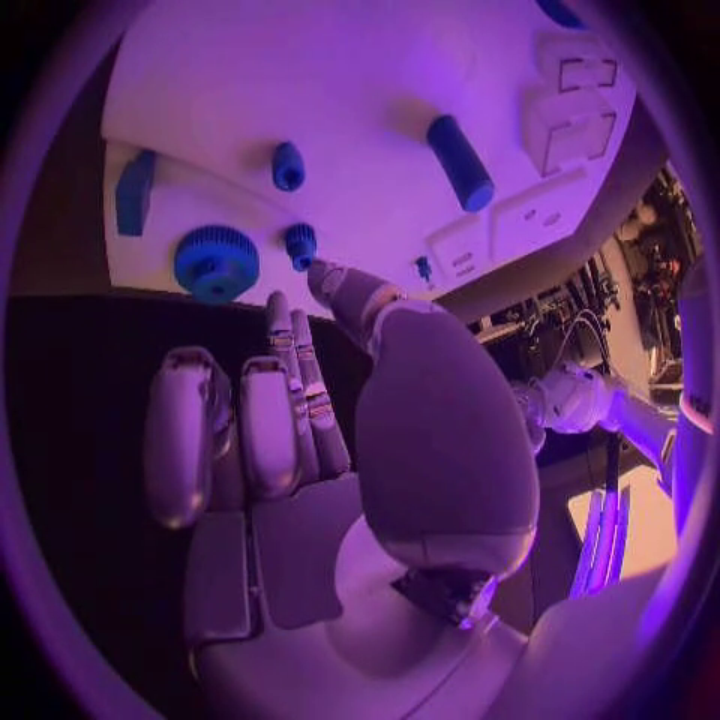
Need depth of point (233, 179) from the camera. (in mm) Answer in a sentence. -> Looking through the camera, point (233, 179) is about 69 mm away.
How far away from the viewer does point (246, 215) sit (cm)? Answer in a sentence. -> Point (246, 215) lies at roughly 10 cm from the camera.
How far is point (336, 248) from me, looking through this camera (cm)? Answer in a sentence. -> The distance between the lens and point (336, 248) is 15 cm.
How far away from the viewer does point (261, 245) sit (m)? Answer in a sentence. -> From where the picture was taken, point (261, 245) is about 0.12 m away.
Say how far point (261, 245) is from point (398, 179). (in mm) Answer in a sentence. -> In the real scene, point (261, 245) and point (398, 179) are separated by 95 mm, point to point.
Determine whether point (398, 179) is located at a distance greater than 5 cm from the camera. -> Yes
